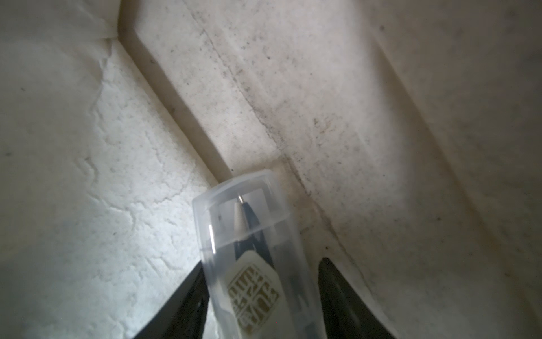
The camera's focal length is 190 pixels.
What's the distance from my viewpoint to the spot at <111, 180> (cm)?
Approx. 10.6 cm

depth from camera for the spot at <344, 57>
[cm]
Approx. 9.8 cm

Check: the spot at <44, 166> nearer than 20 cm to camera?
Yes

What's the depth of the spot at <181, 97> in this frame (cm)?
Approx. 10.6 cm

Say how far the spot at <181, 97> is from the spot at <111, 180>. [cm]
Approx. 5.9 cm

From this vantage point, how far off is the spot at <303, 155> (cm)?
Approx. 10.4 cm

